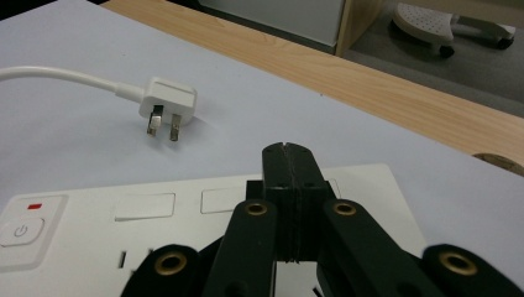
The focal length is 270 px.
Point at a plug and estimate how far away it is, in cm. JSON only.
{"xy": [168, 104], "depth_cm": 18.4}
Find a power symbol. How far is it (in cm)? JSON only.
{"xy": [20, 230], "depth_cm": 13.2}
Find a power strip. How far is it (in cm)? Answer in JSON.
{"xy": [80, 235], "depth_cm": 13.1}
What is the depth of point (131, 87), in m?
0.184
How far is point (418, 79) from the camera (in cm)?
127.7
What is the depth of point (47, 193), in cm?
14.6
